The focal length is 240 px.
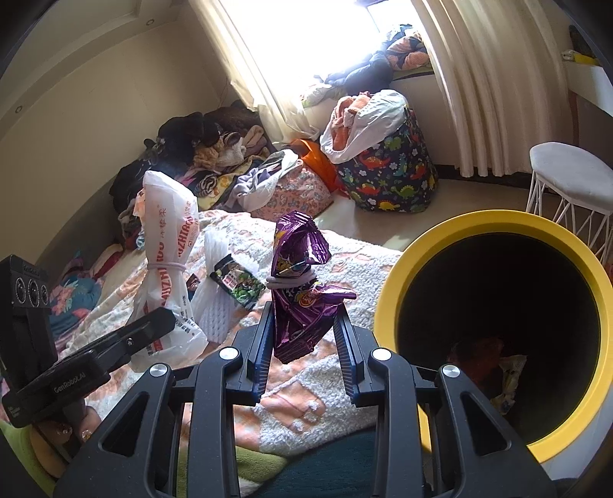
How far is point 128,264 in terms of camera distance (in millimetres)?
1092

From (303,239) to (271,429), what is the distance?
0.184m

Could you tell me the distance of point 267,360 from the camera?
0.086m

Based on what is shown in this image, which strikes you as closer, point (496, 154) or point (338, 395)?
point (338, 395)

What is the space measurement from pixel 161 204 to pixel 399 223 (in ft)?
3.717

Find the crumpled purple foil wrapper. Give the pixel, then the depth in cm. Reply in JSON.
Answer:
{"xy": [298, 290], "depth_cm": 11.3}

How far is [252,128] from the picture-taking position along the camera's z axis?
1670 millimetres

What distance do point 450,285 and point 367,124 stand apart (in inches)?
33.97

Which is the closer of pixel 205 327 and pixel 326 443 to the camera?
pixel 326 443

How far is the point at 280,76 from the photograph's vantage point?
51.98 inches

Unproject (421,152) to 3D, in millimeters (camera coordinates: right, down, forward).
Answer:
(572, -485, 981)

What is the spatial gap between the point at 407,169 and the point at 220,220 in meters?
0.835

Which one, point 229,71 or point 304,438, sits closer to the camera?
point 304,438

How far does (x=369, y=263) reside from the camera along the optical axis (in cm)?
29.5

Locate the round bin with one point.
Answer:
[498, 325]

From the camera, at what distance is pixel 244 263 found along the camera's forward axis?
340 mm

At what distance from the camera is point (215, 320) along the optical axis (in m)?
0.288

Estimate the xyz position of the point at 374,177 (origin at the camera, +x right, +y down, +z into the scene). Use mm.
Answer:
(329, -352, 1050)

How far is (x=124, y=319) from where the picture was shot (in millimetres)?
494
